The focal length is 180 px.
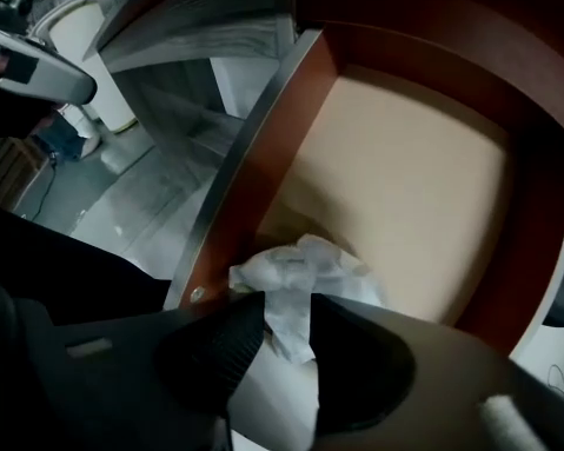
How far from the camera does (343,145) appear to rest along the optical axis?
120mm

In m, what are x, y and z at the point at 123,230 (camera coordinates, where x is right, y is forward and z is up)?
(-0.746, 0.685, -0.036)

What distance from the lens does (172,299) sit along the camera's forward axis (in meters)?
0.102

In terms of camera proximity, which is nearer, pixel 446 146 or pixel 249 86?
pixel 446 146

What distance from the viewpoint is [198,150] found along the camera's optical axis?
2.362 ft

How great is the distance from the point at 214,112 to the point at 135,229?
66.6cm

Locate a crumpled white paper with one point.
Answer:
(303,278)

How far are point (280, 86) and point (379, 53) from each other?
0.302ft

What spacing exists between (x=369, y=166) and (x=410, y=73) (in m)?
0.087

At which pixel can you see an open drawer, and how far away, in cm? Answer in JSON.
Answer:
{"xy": [269, 137], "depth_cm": 9.4}

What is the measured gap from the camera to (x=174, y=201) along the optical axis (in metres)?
0.837

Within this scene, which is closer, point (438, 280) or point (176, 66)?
point (438, 280)

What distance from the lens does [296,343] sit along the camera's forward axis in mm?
117

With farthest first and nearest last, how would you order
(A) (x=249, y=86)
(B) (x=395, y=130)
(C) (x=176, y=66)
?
(A) (x=249, y=86) > (C) (x=176, y=66) > (B) (x=395, y=130)

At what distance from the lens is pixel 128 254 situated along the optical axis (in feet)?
2.765

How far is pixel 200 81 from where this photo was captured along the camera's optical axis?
53.2 centimetres

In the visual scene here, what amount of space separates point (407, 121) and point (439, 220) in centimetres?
7.7

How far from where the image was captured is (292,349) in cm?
11.8

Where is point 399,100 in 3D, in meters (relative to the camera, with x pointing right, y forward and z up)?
(0.092, 0.104, 0.096)
